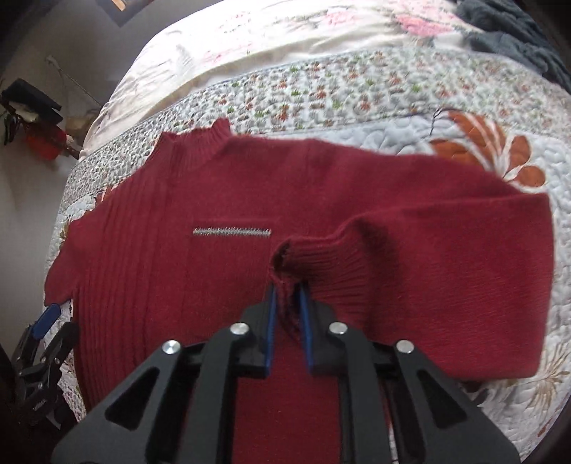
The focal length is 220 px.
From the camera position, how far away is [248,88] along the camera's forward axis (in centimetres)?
27.6

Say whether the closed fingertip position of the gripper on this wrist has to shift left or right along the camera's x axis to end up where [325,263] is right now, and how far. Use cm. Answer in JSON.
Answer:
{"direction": "right", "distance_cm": 2.4}

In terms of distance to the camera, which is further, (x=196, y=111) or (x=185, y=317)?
(x=196, y=111)

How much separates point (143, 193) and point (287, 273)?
0.818ft

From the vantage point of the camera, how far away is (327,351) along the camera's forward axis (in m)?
0.065

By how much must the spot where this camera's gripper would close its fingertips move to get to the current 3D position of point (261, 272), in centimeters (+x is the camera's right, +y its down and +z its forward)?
(-2.1, -0.6, 4.6)

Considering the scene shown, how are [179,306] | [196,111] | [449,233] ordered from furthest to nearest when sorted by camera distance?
[196,111], [179,306], [449,233]

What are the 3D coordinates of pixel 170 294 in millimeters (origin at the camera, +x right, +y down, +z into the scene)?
(-117, 60, 193)

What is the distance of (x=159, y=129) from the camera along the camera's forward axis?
32.4 cm

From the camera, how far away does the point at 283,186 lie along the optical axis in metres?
0.195

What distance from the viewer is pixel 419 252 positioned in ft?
0.410

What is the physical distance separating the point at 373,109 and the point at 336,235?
15.5cm

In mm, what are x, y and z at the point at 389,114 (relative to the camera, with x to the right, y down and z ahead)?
(109, -127, 188)

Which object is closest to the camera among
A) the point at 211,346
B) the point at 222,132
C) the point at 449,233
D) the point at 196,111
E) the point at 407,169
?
the point at 211,346

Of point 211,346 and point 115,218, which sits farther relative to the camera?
point 115,218

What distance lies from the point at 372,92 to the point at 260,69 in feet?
0.650

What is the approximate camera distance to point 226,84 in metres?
0.298

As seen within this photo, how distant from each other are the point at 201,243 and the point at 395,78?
0.963 feet

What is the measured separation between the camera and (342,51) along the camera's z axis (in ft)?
0.804

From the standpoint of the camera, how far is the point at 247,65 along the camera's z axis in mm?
298

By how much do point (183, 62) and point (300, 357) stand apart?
0.684 m

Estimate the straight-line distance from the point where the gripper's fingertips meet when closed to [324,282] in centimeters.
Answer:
2.8

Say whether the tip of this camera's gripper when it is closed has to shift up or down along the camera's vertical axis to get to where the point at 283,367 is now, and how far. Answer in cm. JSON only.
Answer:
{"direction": "down", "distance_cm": 6.5}

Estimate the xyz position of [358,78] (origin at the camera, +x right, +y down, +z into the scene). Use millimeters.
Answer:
(92, -201, 219)

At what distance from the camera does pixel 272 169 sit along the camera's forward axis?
203 mm

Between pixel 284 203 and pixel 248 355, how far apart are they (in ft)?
0.464
